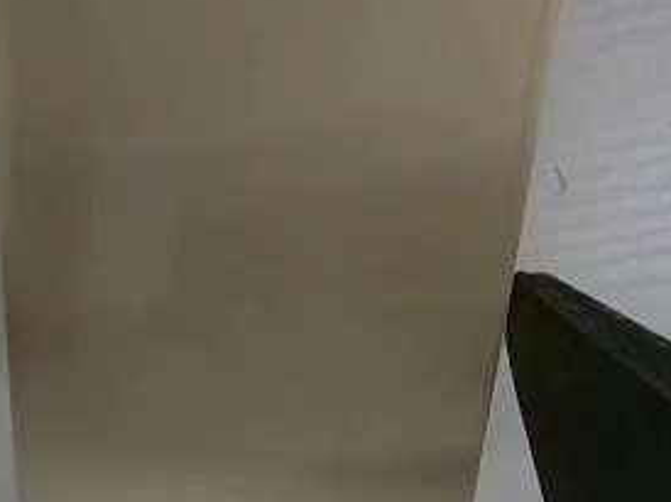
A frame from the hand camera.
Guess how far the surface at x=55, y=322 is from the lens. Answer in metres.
0.139m
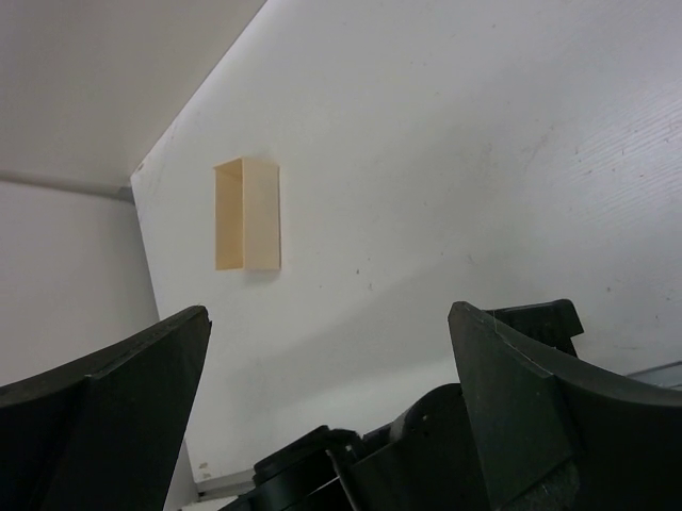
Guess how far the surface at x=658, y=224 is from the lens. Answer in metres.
0.355m
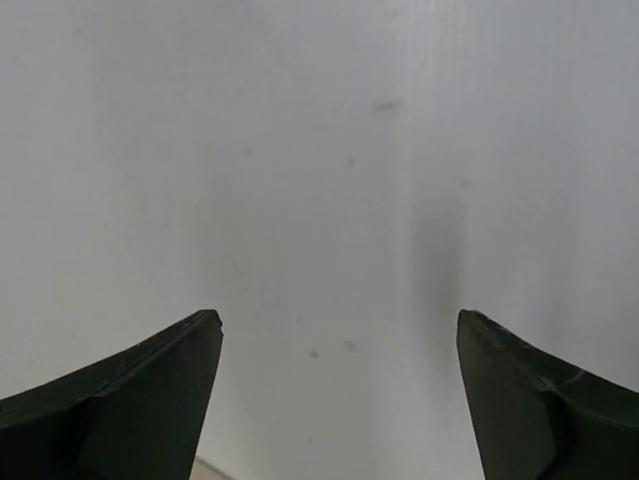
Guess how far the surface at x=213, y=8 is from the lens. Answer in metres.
0.262m
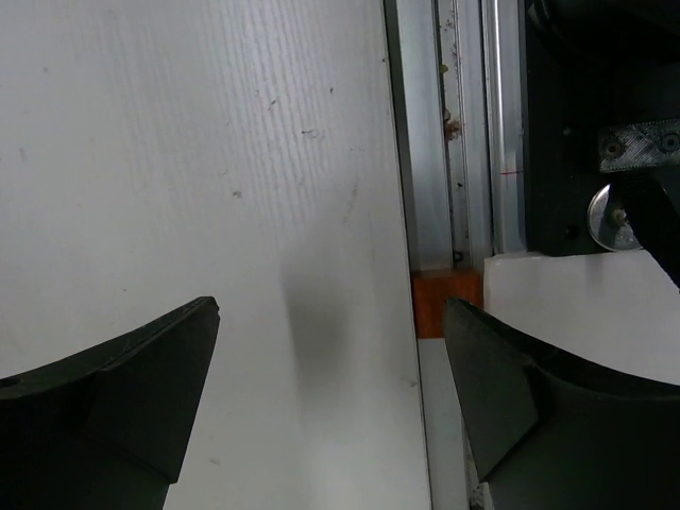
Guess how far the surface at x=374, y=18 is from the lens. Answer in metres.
0.160m
